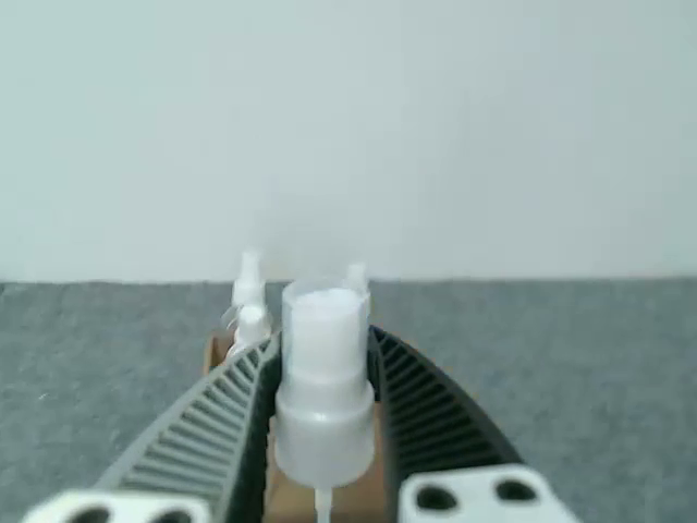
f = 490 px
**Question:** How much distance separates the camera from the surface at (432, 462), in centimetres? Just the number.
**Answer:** 8.2

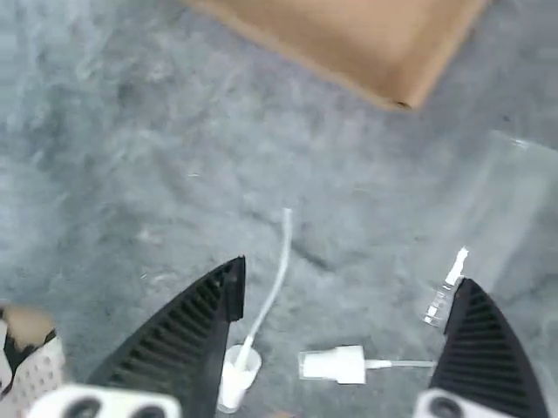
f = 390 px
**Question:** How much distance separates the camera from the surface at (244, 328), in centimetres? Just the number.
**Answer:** 26.0

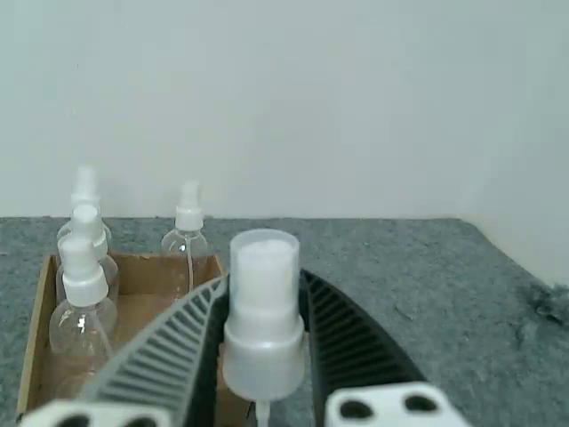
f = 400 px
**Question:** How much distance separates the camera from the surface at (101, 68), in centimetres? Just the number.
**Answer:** 43.3

